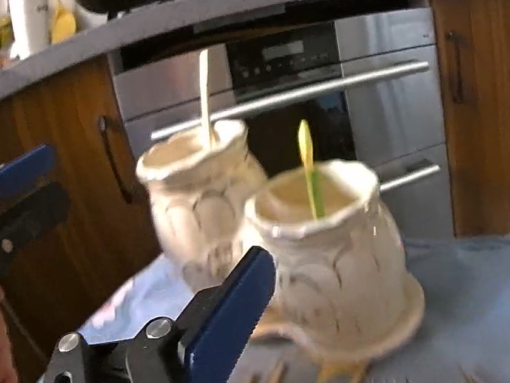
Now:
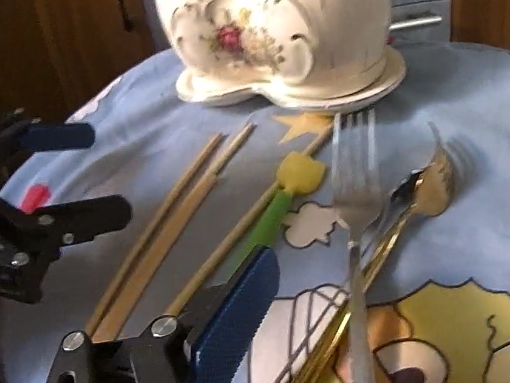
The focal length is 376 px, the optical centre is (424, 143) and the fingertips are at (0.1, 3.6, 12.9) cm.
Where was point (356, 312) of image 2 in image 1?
out of view
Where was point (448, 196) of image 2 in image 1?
out of view
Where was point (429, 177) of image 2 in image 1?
out of view
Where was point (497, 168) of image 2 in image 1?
out of view
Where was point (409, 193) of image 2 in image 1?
out of view
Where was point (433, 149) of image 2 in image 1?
out of view
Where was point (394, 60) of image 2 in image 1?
[412, 291]
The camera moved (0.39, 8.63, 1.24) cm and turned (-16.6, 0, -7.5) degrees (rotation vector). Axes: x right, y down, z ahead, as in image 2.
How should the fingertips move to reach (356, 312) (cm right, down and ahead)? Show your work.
Same point in image 1: out of view, so can't triangulate
Depth ≈ 13.2 cm
Right of the camera ≈ -2.6 cm
Down from the camera ≈ 6.5 cm
From the fingertips = (right, down, depth) − fingertips = (-2.6, 6.5, 13.2) − (0.1, 3.6, 12.9) = (-2.7, 2.9, 0.3) cm
Between the fingers? no
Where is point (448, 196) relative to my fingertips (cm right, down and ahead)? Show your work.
Same point in image 1: out of view, so can't triangulate
Depth ≈ 18.7 cm
Right of the camera = (x − centre x) × depth / focal length = (448 − 424) × 18.7 / 376 = 1.2 cm
Down from the camera = (y − centre y) × depth / focal length = (196 − 143) × 18.7 / 376 = 2.6 cm
From the fingertips = (right, down, depth) − fingertips = (1.2, 2.6, 18.7) − (0.1, 3.6, 12.9) = (1.1, -1.0, 5.8) cm
Between the fingers? no
